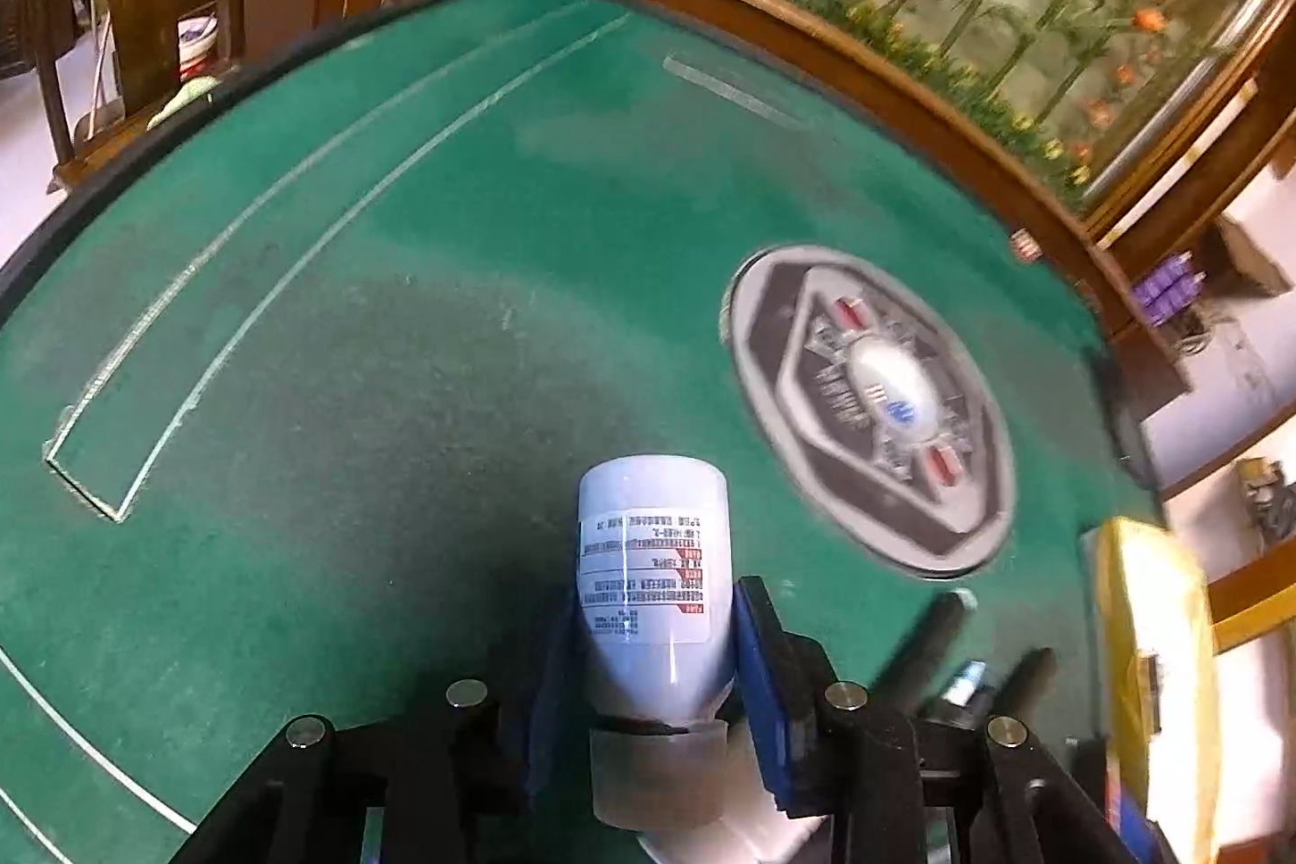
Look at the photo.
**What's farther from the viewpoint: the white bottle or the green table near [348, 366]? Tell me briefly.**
It's the green table.

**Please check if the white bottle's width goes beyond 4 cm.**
no

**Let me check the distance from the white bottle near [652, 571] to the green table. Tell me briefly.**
Looks like 12.2 cm.

